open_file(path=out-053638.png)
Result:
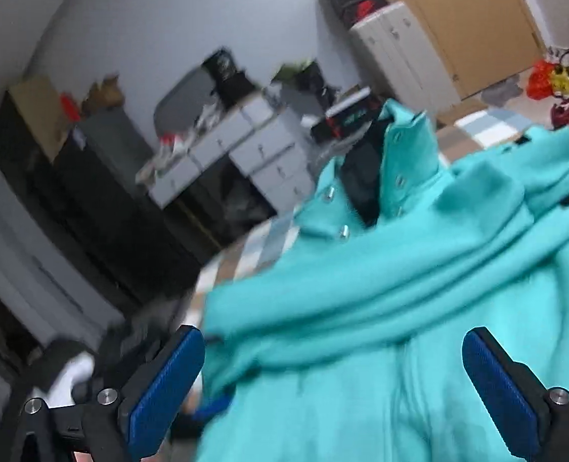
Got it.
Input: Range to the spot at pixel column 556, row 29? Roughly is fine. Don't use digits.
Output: forty-one inches
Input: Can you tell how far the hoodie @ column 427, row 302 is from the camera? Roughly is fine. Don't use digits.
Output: nine inches
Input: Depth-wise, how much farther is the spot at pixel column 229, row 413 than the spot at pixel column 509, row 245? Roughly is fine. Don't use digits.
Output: three inches
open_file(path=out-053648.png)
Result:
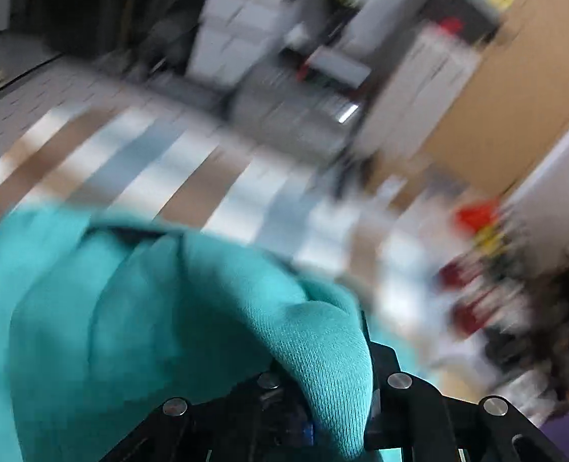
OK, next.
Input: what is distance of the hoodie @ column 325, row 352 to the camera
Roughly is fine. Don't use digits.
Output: three inches
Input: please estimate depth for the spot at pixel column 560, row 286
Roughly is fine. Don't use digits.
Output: thirty-seven inches
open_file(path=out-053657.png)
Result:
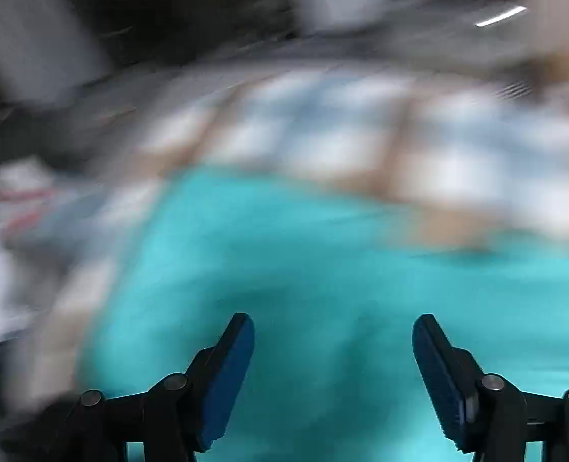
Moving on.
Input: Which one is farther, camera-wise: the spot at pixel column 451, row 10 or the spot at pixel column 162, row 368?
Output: the spot at pixel column 451, row 10
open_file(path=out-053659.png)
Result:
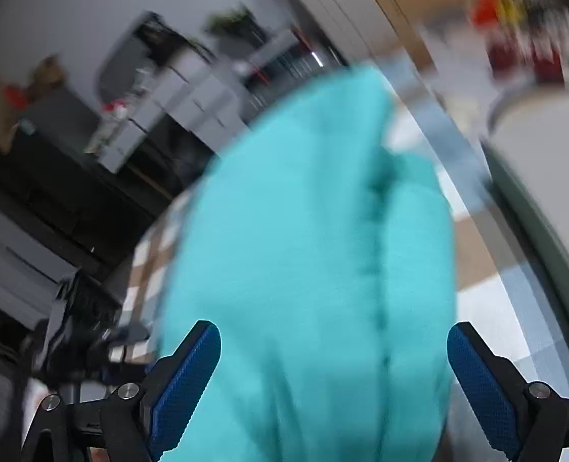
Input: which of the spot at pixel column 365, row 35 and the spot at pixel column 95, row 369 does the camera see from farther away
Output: the spot at pixel column 365, row 35
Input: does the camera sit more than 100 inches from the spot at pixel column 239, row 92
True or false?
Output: false
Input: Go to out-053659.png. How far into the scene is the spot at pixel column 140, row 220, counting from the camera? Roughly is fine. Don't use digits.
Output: seventy-nine inches
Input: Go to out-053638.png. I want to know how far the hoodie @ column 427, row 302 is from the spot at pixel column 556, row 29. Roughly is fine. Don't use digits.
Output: eighty-five inches
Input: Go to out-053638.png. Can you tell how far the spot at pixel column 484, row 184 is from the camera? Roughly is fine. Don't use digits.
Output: nine inches
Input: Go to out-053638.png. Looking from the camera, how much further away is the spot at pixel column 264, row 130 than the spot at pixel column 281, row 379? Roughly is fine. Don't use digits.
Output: forty-eight inches
